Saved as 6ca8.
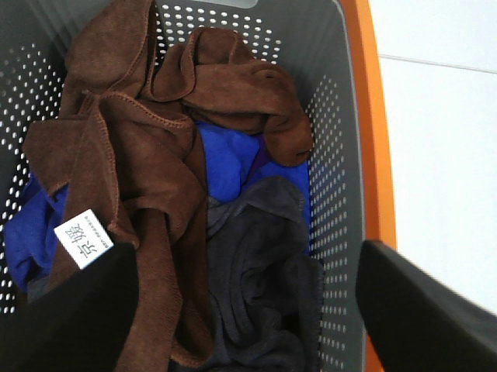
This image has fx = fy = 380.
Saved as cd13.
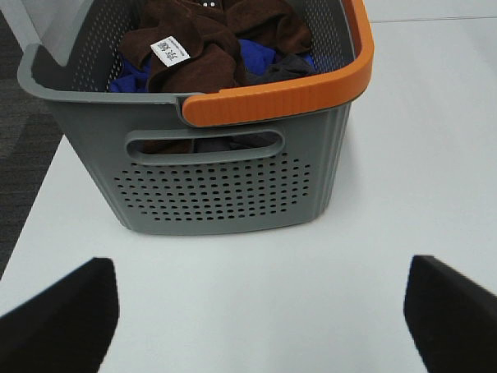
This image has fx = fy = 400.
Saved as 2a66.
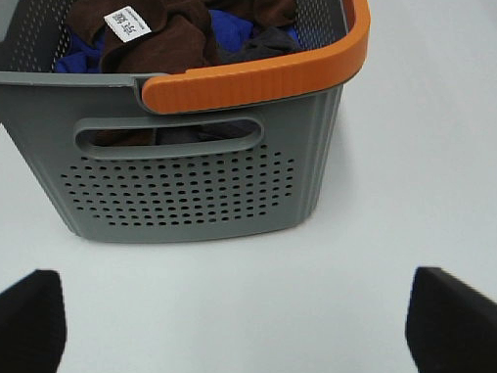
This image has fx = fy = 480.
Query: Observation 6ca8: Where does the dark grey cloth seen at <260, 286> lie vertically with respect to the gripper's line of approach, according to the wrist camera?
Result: Down: 0.113 m.
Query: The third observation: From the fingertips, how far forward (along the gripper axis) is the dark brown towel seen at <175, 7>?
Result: 0.360 m.
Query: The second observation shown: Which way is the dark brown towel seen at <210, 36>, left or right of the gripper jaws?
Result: Left.
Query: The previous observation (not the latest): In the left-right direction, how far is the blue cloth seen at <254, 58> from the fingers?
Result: Left: 0.003 m.
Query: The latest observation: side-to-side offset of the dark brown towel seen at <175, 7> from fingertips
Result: Left: 0.049 m.
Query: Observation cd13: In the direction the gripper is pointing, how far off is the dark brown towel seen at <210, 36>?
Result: 0.362 m.
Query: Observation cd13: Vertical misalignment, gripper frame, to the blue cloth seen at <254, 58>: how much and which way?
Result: Up: 0.033 m.
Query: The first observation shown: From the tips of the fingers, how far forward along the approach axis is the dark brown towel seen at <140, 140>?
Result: 0.174 m.
